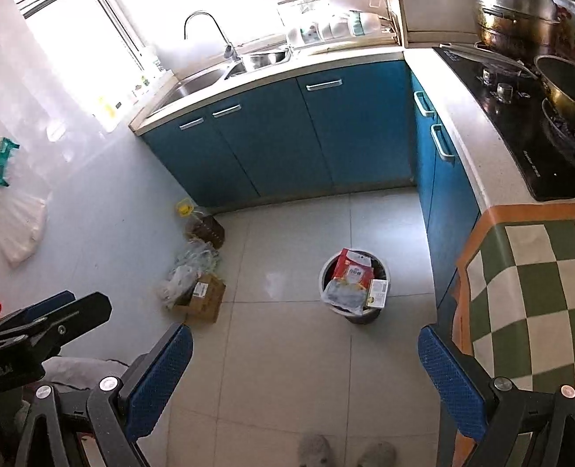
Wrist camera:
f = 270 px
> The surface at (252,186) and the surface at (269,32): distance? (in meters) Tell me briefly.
The straight-line distance between the surface at (252,186) and the surface at (269,32) is 0.846 meters.
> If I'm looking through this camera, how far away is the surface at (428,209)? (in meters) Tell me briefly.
Along the camera's viewing axis, the surface at (428,209) is 0.994 meters out.
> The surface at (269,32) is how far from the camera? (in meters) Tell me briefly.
Looking through the camera, the surface at (269,32) is about 1.109 meters away.
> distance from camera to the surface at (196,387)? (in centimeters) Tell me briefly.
In camera coordinates, the surface at (196,387) has a depth of 113.2 centimeters.
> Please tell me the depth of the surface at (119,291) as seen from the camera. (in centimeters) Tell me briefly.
The distance between the lens and the surface at (119,291) is 98.8 centimeters.
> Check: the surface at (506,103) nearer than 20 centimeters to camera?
no
